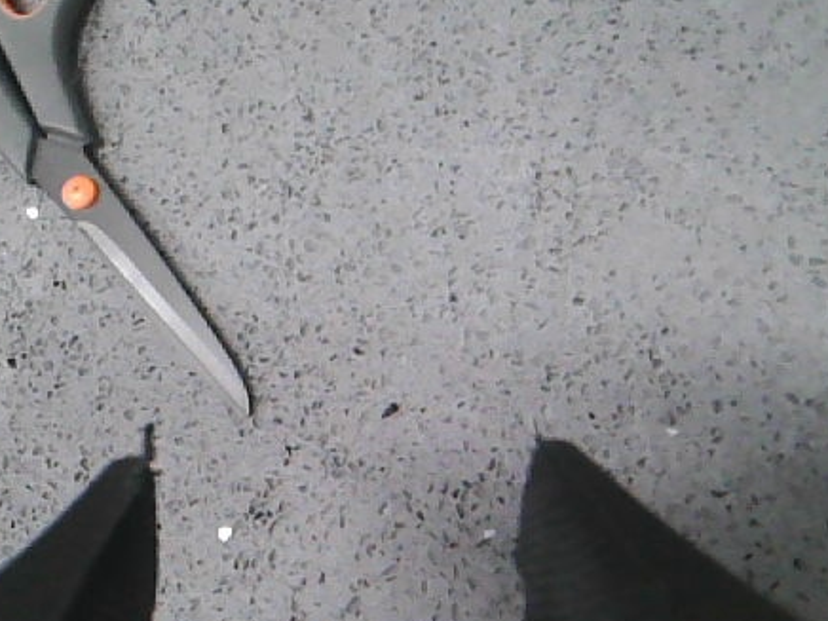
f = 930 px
the scissors camera depth: 11 in
lateral correction for the scissors: left
Vertical direction from the gripper's centerline to the scissors in wrist view: up
